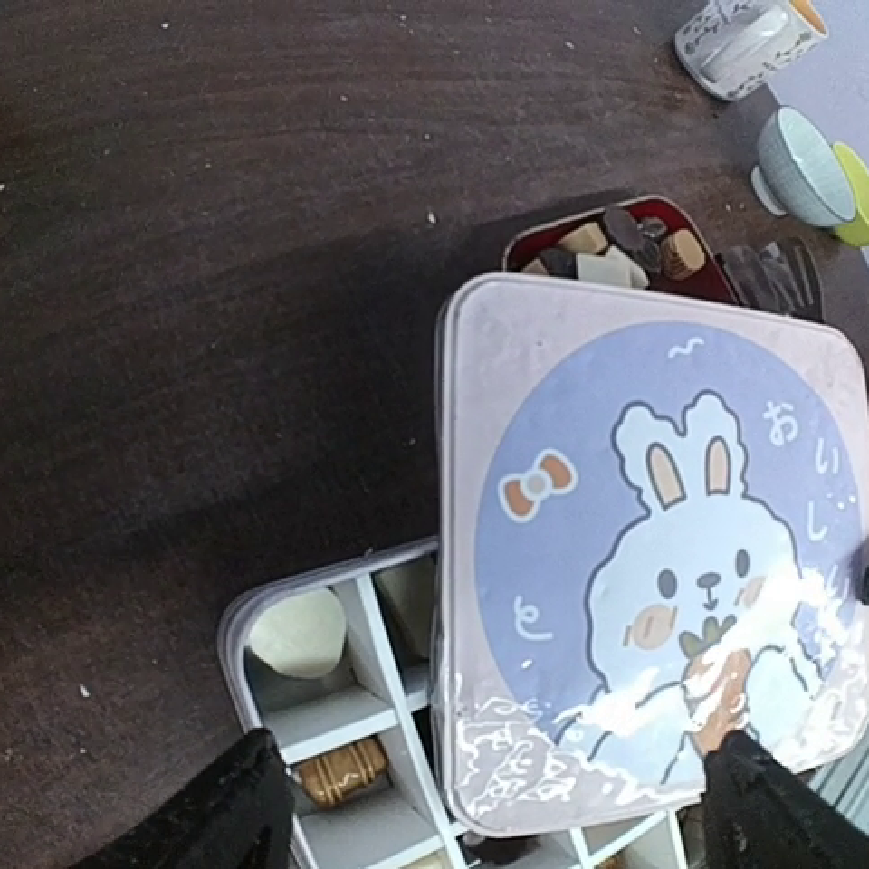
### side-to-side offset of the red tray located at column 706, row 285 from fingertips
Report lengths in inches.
For the red tray located at column 706, row 285: 5 inches right.

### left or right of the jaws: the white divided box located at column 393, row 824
Left, no doubt.

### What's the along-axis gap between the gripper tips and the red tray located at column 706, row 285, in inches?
12 inches forward.

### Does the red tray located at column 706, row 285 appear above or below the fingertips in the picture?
In the picture, the red tray located at column 706, row 285 is above the fingertips.

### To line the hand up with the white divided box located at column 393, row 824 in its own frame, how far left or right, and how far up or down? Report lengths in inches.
Aligning the claw with the white divided box located at column 393, row 824 in the tool frame takes 1 inch left and 4 inches down.

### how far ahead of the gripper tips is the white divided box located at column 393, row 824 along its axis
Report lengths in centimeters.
Looks like 5 centimeters.

